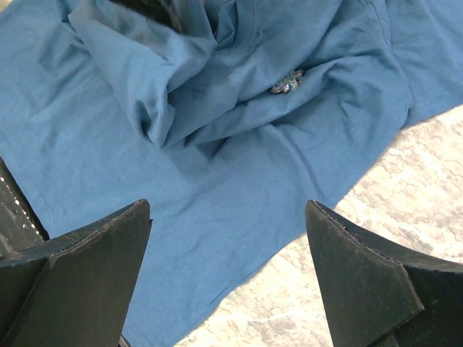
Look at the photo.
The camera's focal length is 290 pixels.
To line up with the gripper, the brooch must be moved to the left in this image.
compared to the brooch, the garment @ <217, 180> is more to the left in this shot.
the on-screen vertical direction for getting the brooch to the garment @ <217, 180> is down
